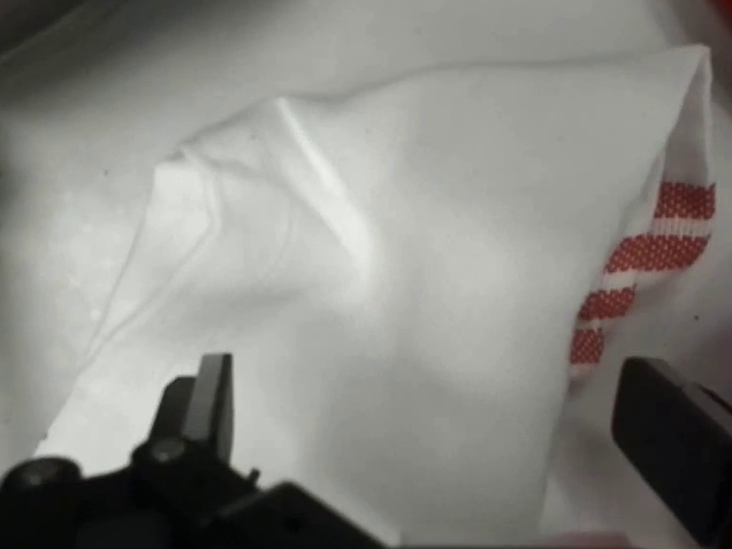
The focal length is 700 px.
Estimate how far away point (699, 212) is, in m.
0.206
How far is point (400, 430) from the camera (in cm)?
20.4
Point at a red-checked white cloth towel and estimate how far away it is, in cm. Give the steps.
Position in the image: (388, 224)
Edges: (151, 203), (626, 311)
Span in pixels = √((626 - 151)² + (311 - 203)²) = 487 px
Actual span ≈ 14.7 cm
Distance = focal length × actual span / span in pixels = 700 × 14.7 / 487 = 21.1 cm
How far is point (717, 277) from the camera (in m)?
0.213
